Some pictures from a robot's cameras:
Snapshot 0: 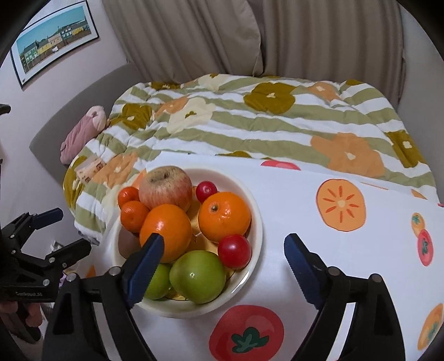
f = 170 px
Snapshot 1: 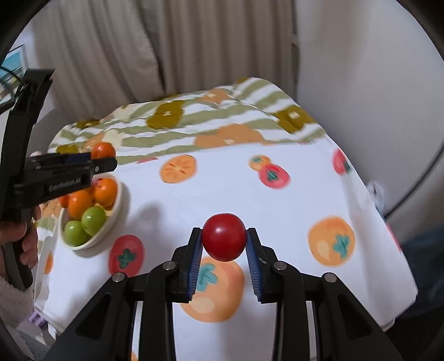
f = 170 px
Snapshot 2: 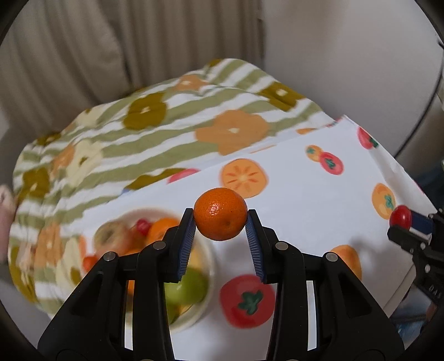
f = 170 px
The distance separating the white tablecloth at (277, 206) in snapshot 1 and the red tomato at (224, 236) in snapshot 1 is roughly 7 inches.
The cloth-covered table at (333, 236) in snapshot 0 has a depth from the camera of 7 inches.
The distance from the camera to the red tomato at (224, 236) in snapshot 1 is 4 inches.
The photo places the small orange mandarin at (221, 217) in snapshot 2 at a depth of 4 inches.
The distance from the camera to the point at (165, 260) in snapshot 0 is 6 inches.
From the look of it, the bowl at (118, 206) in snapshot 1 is 11 inches from the camera.
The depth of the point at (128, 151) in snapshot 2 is 25 inches.
